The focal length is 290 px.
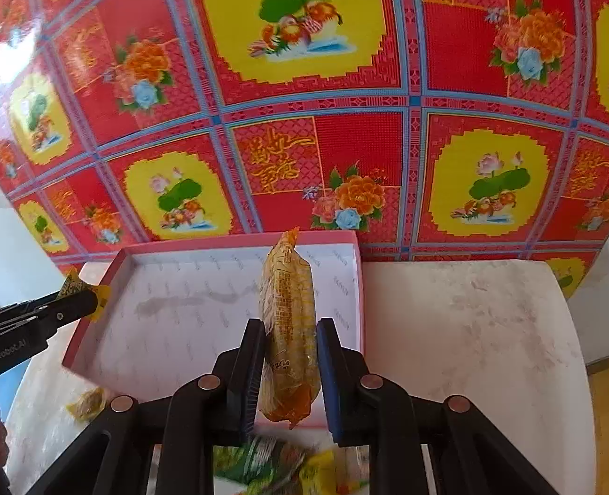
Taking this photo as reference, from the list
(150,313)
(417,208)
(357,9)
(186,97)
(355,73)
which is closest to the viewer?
(357,9)

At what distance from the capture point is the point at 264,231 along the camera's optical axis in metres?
0.282

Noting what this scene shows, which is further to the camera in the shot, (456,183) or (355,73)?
(456,183)

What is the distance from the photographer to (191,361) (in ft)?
0.734

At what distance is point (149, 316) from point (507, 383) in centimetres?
33.5

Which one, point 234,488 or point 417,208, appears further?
point 417,208

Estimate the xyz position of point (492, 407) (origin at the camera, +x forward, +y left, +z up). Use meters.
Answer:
(0.153, -0.137, -0.114)

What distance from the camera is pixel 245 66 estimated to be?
6.84 inches

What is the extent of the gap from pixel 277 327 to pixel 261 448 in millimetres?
96

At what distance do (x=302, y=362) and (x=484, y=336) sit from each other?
173mm

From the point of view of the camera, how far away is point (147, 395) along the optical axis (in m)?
0.201

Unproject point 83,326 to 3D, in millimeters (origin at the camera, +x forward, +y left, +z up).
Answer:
(236, 237, -84)

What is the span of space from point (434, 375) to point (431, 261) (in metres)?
0.126

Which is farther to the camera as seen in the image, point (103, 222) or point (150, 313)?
point (103, 222)

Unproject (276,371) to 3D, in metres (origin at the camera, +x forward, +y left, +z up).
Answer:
(0.109, 0.011, -0.050)

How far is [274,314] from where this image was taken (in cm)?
11.9

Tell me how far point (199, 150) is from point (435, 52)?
0.201 metres

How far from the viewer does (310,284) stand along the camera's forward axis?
132 millimetres

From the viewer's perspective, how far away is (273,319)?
4.65 inches

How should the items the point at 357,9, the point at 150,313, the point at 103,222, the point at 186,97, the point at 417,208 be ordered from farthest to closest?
1. the point at 103,222
2. the point at 150,313
3. the point at 417,208
4. the point at 186,97
5. the point at 357,9

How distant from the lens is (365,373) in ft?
0.275

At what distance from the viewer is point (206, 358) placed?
0.737 feet

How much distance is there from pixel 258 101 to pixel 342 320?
185 mm
